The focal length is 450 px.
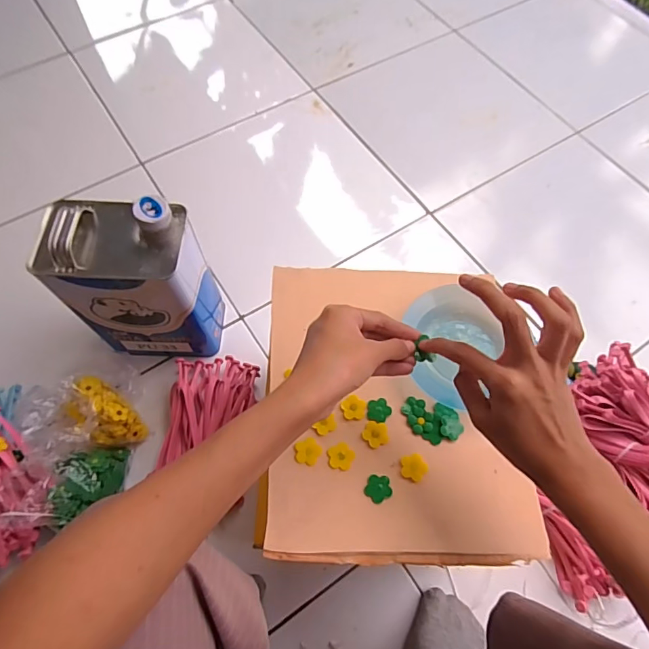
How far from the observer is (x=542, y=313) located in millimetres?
301

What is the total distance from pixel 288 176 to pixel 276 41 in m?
0.36

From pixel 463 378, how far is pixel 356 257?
19.84 inches

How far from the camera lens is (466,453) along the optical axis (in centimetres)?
40.7

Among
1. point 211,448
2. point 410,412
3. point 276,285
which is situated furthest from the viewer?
point 276,285

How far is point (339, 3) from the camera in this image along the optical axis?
41.57 inches

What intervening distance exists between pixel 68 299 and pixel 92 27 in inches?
48.90

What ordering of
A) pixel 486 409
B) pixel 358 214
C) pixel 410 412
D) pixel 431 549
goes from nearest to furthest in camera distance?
pixel 486 409 < pixel 431 549 < pixel 410 412 < pixel 358 214

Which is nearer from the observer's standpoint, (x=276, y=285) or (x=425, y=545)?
(x=425, y=545)

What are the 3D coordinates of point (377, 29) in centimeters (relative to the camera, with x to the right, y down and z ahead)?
(12.1, -66.9, 101.7)

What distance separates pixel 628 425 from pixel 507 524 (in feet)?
1.02

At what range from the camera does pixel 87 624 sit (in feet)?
0.68

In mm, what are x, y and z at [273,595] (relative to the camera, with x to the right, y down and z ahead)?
(-66, 351, 581)

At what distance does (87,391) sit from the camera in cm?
58.3

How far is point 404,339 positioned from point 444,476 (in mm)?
135

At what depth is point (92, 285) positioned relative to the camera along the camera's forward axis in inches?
20.28

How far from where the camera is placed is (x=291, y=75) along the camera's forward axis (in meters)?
0.95

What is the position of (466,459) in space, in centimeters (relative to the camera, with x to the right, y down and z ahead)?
(12.8, 12.2, 40.5)

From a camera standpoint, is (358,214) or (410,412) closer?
(410,412)

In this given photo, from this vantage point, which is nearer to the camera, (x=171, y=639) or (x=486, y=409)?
(x=171, y=639)

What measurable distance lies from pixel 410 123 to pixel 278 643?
93.0cm

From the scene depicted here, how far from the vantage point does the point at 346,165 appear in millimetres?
873

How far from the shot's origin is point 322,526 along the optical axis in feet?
1.25
